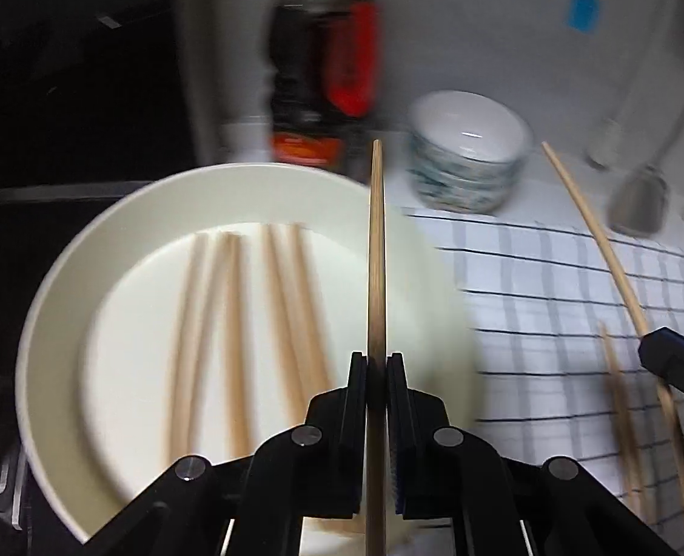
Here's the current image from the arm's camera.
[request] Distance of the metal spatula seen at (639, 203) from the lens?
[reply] 33.0 cm.
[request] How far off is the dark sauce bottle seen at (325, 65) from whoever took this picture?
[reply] 26.1 cm.
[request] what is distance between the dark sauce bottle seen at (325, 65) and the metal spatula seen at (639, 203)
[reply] 37.9 cm.
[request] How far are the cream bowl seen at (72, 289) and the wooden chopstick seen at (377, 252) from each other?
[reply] 22.9 cm.
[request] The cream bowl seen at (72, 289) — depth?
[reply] 22.4 cm.
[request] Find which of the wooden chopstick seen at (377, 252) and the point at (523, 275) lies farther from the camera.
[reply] The point at (523, 275).
